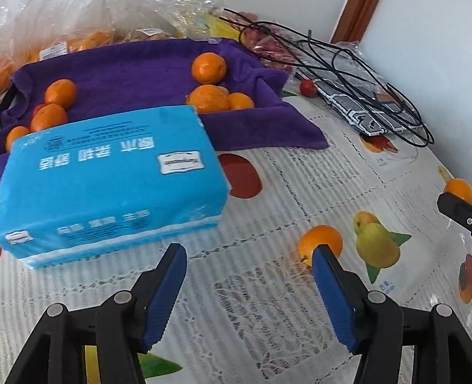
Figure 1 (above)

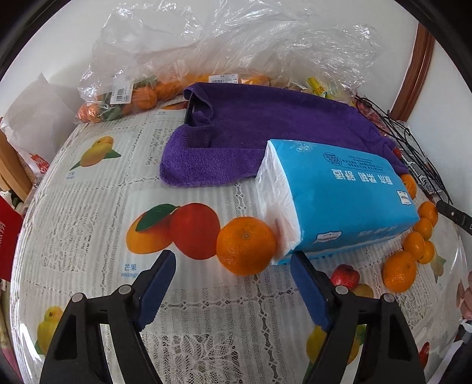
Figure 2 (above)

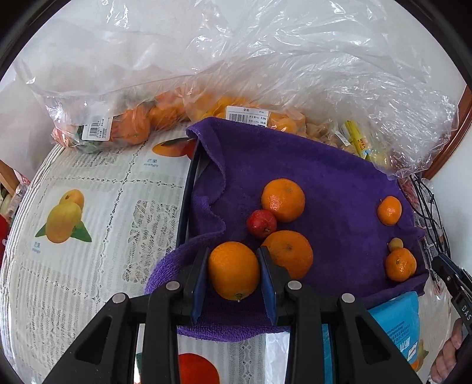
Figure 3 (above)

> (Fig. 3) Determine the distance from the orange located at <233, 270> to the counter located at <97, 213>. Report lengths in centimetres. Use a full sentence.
The straight-line distance between the orange located at <233, 270> and the counter located at <97, 213> is 14.3cm.
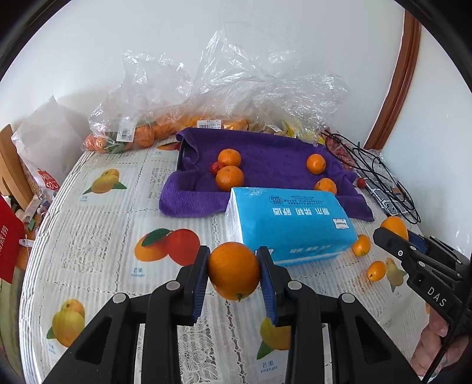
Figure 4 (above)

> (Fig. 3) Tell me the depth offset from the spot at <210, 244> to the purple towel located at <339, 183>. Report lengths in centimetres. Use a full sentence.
Taking the spot at <210, 244> as the reference, the purple towel located at <339, 183> is farther away by 10.2cm.
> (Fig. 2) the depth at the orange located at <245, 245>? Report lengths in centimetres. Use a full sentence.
The orange located at <245, 245> sits 11.2cm from the camera.
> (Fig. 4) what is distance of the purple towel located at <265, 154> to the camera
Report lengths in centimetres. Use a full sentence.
The z-distance from the camera to the purple towel located at <265, 154> is 38.7cm.
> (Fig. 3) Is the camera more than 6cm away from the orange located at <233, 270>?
yes
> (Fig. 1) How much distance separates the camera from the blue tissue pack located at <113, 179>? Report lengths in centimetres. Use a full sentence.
From where the picture was taken, the blue tissue pack located at <113, 179> is about 12.7cm away.
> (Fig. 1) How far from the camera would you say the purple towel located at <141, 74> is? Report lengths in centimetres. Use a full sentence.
The image puts the purple towel located at <141, 74> at a depth of 29.3cm.
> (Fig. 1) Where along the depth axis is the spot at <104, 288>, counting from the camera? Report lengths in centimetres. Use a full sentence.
The distance from the camera to the spot at <104, 288> is 14.2cm.
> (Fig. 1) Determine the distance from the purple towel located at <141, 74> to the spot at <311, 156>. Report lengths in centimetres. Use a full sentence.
A string stretched from the purple towel located at <141, 74> to the spot at <311, 156> would measure 24.5cm.
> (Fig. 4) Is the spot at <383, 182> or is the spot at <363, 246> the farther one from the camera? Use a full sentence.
Between the spot at <363, 246> and the spot at <383, 182>, the one that lies farther from the camera is the spot at <383, 182>.
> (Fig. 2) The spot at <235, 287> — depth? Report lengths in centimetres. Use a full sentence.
The distance between the lens and the spot at <235, 287> is 12.2cm.
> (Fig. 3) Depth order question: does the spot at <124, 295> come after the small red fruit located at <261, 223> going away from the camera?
no
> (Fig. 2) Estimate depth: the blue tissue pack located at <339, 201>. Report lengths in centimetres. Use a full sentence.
The distance between the lens and the blue tissue pack located at <339, 201> is 10.0cm.
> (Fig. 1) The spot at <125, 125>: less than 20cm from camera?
yes
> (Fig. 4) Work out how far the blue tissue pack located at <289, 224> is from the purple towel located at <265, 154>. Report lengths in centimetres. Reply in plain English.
Straight-line distance, the blue tissue pack located at <289, 224> to the purple towel located at <265, 154>: 24.5cm.
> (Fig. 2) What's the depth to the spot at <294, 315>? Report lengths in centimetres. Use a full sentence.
Measured from the camera, the spot at <294, 315> is 11.1cm away.
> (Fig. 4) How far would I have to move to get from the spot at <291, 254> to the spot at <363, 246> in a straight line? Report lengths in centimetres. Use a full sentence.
Between the spot at <291, 254> and the spot at <363, 246>, the distance is 14.7cm.
